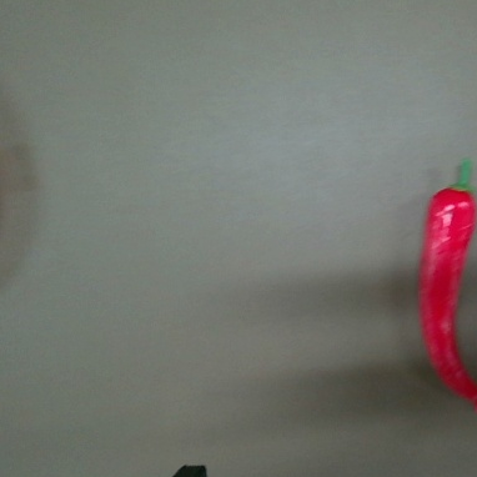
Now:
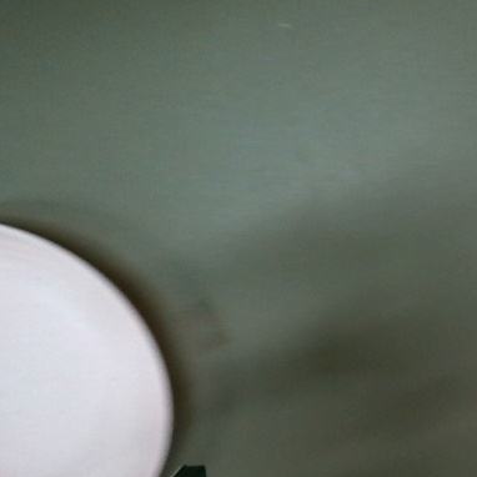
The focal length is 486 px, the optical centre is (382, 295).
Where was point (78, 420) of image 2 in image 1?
out of view
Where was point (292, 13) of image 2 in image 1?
out of view
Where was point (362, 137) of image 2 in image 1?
[183, 37]
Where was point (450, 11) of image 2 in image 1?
out of view
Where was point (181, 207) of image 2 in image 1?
[15, 58]
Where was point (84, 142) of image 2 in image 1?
out of view
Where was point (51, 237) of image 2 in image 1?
out of view
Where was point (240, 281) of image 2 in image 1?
[55, 136]
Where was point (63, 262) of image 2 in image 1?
out of view
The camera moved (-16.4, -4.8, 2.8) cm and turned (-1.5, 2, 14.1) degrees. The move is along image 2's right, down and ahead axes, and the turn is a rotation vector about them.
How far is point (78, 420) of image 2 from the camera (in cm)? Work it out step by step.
In image 1: out of view, so can't triangulate
Estimated depth ≈ 27.4 cm
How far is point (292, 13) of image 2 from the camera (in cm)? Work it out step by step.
In image 1: out of view, so can't triangulate
Estimated depth ≈ 25.5 cm
